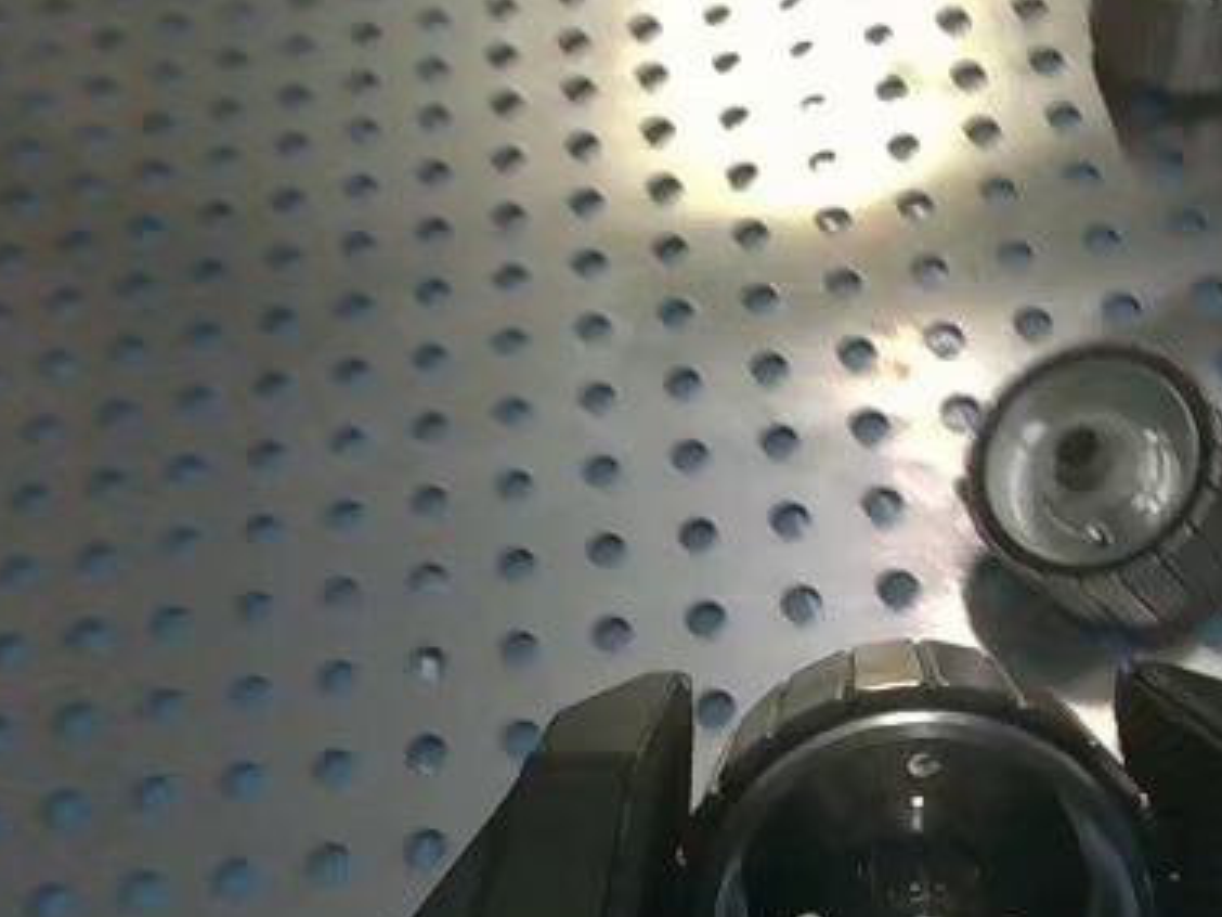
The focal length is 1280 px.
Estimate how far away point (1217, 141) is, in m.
0.219
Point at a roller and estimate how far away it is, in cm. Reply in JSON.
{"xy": [924, 908], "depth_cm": 9.1}
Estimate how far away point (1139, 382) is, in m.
0.171
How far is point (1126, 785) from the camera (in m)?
0.091
